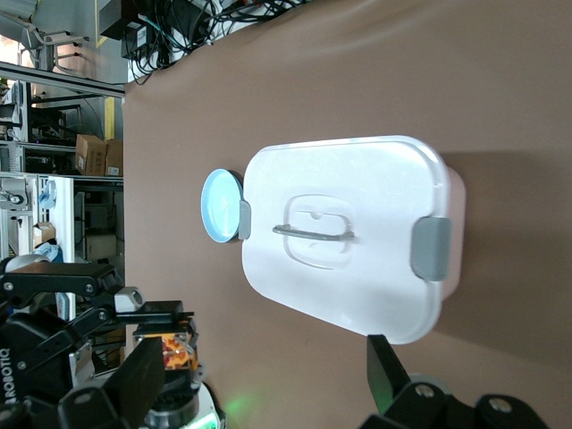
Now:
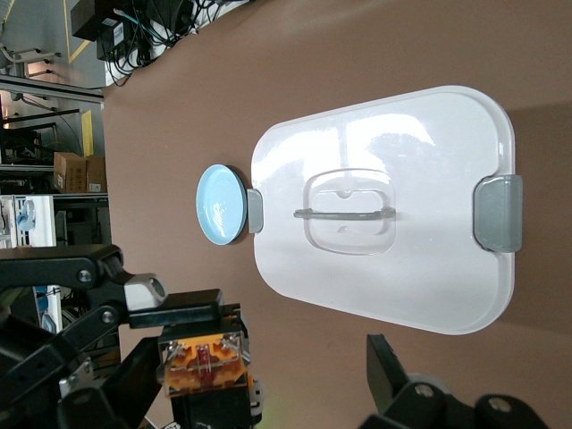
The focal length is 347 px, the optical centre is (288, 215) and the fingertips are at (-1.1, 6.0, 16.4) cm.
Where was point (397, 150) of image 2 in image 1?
[359, 184]
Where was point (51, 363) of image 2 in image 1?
[64, 342]
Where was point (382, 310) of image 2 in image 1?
[340, 318]
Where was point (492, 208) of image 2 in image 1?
[425, 244]
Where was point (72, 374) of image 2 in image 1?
[78, 351]
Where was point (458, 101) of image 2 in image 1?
[407, 151]
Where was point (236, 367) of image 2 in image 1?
[182, 356]
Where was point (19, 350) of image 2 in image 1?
[45, 331]
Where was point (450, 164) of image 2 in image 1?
[398, 202]
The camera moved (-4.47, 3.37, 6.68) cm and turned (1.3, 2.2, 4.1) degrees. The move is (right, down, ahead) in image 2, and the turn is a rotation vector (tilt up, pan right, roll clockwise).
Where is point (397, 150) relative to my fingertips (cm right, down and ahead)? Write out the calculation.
In image 1: (359, 184)
Lens distortion: small
Corrected for the turn = (359, 184) rotated by (-1.3, -2.2, -4.1) degrees = (343, 188)
Disparity in x = 343 - 397 = -54 px
Pixels from centre = 343 - 288 = 55 px
Depth = (focal length * move right - pixels from centre * move ahead) / disparity = (347 * (-4.47) - 55 * 6.68) / (-54) = (-1551.09 - 367.4) / (-54) = -1918.49 / (-54) = 35.5 cm
Right of the camera = (x - centre x) * depth / focal length = (397 - 288) * 35.5 / 347 = 11.2 cm
Down from the camera = (y - centre y) * depth / focal length = (150 - 215) * 35.5 / 347 = -6.6 cm
Offset = (right, down, depth) - fingertips = (11.2, -6.6, 35.5) - (-1.1, 6.0, 16.4) = (12.3, -12.6, 19.1) cm
Would the fingertips close on that exact spot? no
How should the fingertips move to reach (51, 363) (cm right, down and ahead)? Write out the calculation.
In image 1: (64, 342)
Lens distortion: small
Corrected for the turn = (64, 342) rotated by (-1.3, -2.2, -4.1) degrees = (53, 371)
Disparity in y = 371 - 363 = 8 px, too small to triangulate
Depth by eye ≈ 14.7 cm
Right of the camera ≈ -10.2 cm
Down from the camera ≈ 6.3 cm
Offset = (right, down, depth) - fingertips = (-10.2, 6.3, 14.7) - (-1.1, 6.0, 16.4) = (-9.1, 0.3, -1.7) cm
Would the fingertips close on that exact spot? no
